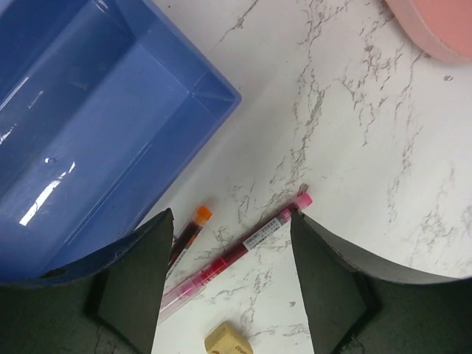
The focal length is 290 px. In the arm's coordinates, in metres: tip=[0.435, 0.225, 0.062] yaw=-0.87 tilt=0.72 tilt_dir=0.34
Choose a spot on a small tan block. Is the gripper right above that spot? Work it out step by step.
Small tan block: pixel (225, 341)
Going straight down, the gripper lands at: (210, 195)
Gap right in the image ≈ 0.007 m
Gap up in the image ≈ -0.109 m
Image right, in the arm's axes = (cos(yaw), sin(yaw)) = (cos(-0.87), sin(-0.87)) = (0.645, -0.764)
Image up, in the arm's axes = (-sin(yaw), cos(yaw)) = (0.764, 0.645)
Move = gap right × image right + gap up × image up = 0.007 × (0.645, -0.764) + (-0.109) × (0.764, 0.645) = (-0.079, -0.076) m
New position = tip + move = (0.435, 0.225) + (-0.079, -0.076) = (0.356, 0.149) m
Length of the move = √((-0.079)² + (-0.076)²) = 0.110 m
Lined up (within 0.02 m)? 0.110 ≥ 0.02, so no
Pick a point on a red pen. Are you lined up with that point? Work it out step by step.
Red pen: pixel (174, 299)
Going straight down, the gripper lands at: (210, 195)
Gap right in the image ≈ -0.027 m
Gap up in the image ≈ -0.074 m
Image right, in the arm's axes = (cos(yaw), sin(yaw)) = (cos(-0.87), sin(-0.87)) = (0.645, -0.764)
Image up, in the arm's axes = (-sin(yaw), cos(yaw)) = (0.764, 0.645)
Move = gap right × image right + gap up × image up = -0.027 × (0.645, -0.764) + (-0.074) × (0.764, 0.645) = (-0.074, -0.027) m
New position = tip + move = (0.435, 0.225) + (-0.074, -0.027) = (0.361, 0.198) m
Length of the move = √((-0.074)² + (-0.027)²) = 0.079 m
Lined up (within 0.02 m)? 0.079 ≥ 0.02, so no
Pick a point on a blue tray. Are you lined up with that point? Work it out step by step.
Blue tray: pixel (112, 101)
Going straight down, the gripper lands at: (210, 195)
Gap right in the image ≈ -0.056 m
Gap up in the image ≈ 0.061 m
Image right, in the arm's axes = (cos(yaw), sin(yaw)) = (cos(-0.87), sin(-0.87)) = (0.645, -0.764)
Image up, in the arm's axes = (-sin(yaw), cos(yaw)) = (0.764, 0.645)
Move = gap right × image right + gap up × image up = -0.056 × (0.645, -0.764) + 0.061 × (0.764, 0.645) = (0.010, 0.082) m
New position = tip + move = (0.435, 0.225) + (0.010, 0.082) = (0.445, 0.307) m
Length of the move = √(0.010² + 0.082²) = 0.083 m
Lined up (within 0.02 m)? 0.083 ≥ 0.02, so no
